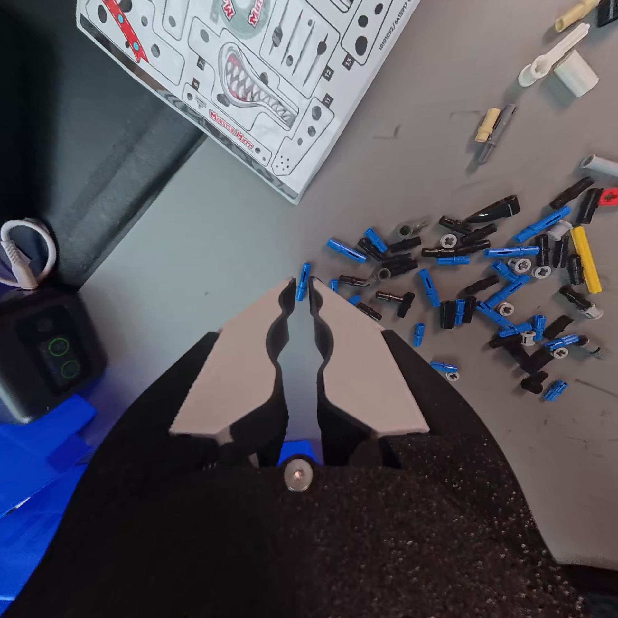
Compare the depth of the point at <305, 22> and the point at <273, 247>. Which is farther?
The point at <273, 247>.
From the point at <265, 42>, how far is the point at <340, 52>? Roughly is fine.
Approx. 3 cm.
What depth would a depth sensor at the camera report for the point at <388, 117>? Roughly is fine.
Approx. 12 cm.
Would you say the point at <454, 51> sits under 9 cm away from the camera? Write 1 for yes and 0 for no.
0
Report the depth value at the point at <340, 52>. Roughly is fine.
Approx. 10 cm.
